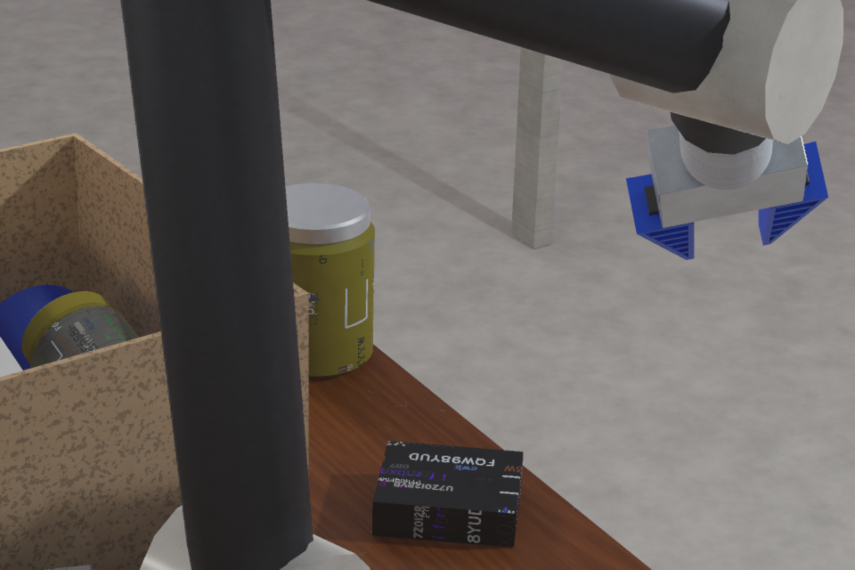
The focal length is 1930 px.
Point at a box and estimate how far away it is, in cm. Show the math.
Pixel: (448, 493)
Endpoints: (376, 487), (519, 499)
Size in the image = √((519 − 376)² + (499 − 487)²) = 144 px
Real size ≈ 9.0 cm
Depth = focal length × real size ÷ size in the image = 1930 × 9.0 ÷ 144 = 120.6 cm
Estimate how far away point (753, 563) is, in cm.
240.2
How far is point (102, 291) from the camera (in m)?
1.370
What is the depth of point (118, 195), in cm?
131.1
